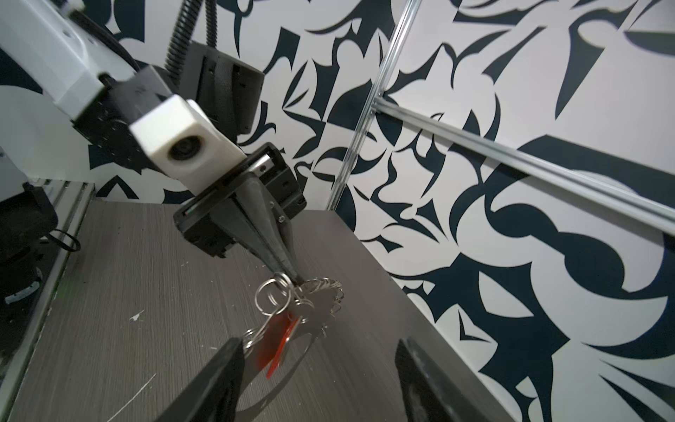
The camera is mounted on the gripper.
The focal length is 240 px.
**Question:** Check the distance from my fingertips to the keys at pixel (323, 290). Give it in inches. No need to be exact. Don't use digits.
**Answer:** three inches

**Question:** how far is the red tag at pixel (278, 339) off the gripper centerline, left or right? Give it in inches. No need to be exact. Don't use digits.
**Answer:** left one inch

